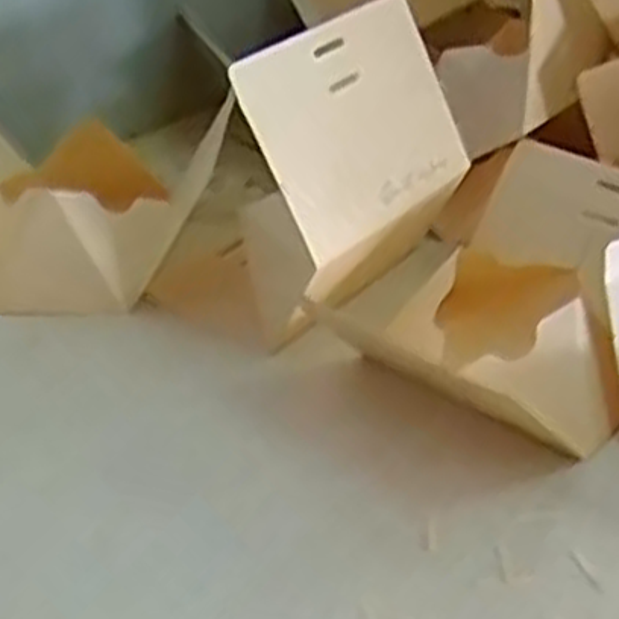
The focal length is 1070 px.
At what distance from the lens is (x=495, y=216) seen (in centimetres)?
57.3

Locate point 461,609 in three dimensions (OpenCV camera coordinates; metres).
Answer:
(0.057, 0.113, 0.395)

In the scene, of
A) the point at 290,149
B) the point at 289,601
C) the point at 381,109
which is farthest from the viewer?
the point at 381,109

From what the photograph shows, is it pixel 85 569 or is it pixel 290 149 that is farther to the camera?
pixel 290 149

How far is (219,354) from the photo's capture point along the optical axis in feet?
1.80

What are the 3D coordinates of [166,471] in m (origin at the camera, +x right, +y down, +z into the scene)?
(-0.060, 0.069, 0.461)

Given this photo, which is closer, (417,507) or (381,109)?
(417,507)

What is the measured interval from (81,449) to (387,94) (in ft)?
0.72

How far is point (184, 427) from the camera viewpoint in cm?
48.7

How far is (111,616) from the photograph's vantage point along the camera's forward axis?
397mm

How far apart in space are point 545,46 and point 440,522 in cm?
25.5

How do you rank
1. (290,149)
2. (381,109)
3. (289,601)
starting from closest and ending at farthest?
(289,601) < (290,149) < (381,109)

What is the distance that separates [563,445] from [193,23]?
0.42 meters

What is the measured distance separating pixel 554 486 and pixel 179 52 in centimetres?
42.7

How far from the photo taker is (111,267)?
57.1 cm

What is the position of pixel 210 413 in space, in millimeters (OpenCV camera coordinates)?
(-45, 48, 495)

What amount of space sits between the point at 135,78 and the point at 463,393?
0.36 metres

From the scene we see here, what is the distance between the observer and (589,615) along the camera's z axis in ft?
1.27

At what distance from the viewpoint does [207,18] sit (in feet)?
2.45

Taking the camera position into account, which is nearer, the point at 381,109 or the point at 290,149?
the point at 290,149

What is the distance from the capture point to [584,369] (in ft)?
1.51

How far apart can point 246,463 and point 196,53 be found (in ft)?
1.20

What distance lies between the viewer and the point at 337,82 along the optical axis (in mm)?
507
